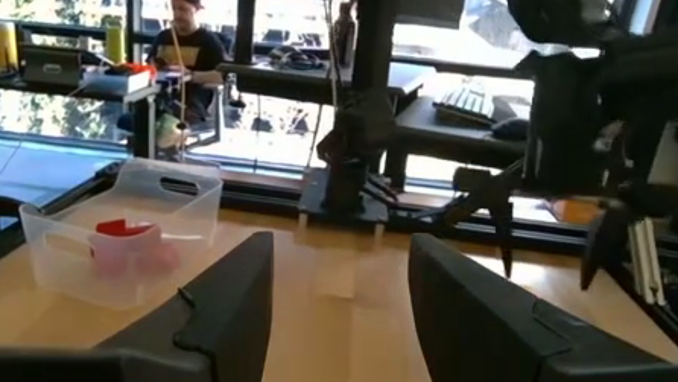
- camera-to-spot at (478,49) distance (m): 3.13
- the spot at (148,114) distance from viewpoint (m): 2.29
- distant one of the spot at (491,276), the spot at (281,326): spot at (281,326)
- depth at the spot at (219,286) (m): 0.08
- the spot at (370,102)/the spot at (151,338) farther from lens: spot at (370,102)
